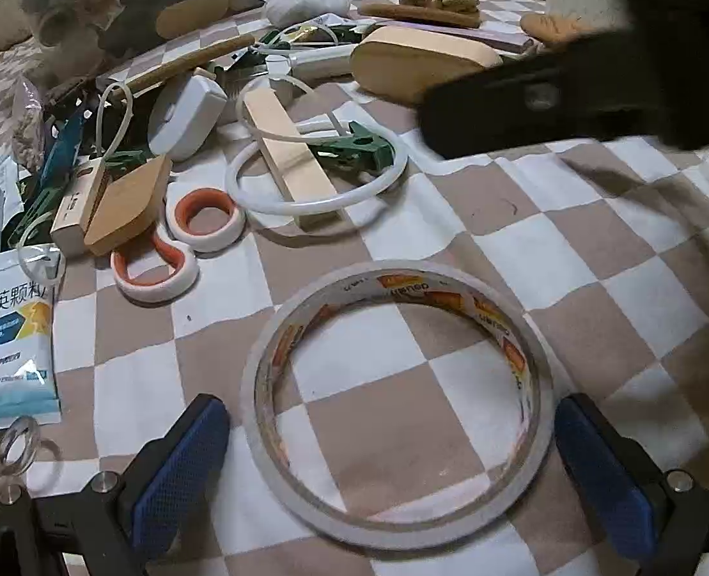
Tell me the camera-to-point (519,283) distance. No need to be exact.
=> 0.13 m
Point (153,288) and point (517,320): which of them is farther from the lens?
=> point (153,288)
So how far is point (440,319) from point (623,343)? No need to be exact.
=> 0.07 m
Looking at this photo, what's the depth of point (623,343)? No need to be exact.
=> 0.11 m
